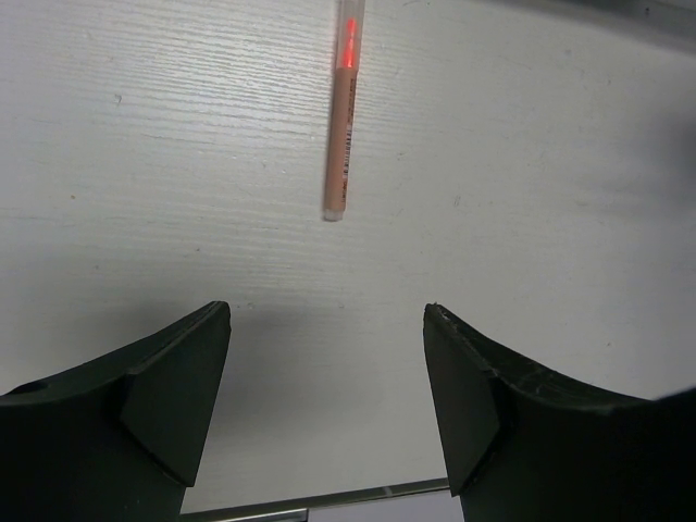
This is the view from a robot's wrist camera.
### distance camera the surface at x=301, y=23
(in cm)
22.2 cm

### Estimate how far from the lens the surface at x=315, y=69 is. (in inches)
9.0 in

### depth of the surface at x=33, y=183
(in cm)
20.1 cm

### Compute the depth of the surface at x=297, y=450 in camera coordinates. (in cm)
27.4 cm

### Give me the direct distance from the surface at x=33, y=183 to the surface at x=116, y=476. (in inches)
7.1 in

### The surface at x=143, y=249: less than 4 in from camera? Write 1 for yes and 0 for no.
0

